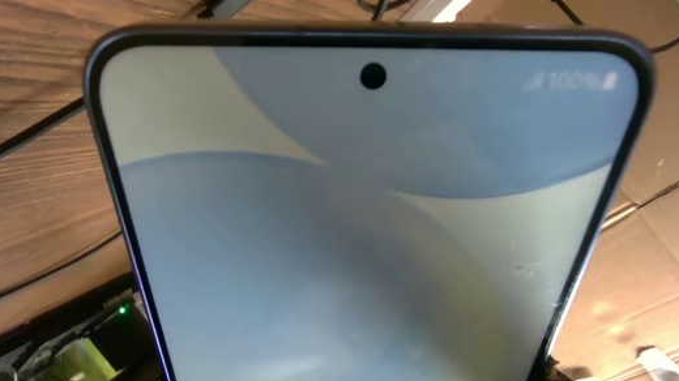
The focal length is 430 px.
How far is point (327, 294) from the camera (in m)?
0.080
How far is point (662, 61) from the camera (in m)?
0.695
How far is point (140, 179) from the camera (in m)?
0.068
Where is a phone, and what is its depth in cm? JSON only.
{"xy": [364, 168], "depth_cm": 6.7}
